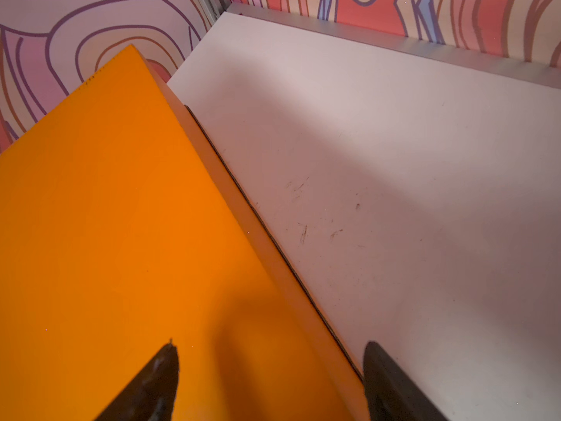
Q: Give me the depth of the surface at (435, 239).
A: 0.211 metres.
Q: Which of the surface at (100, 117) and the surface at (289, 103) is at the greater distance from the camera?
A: The surface at (289, 103).
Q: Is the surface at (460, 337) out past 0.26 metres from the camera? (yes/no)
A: No.
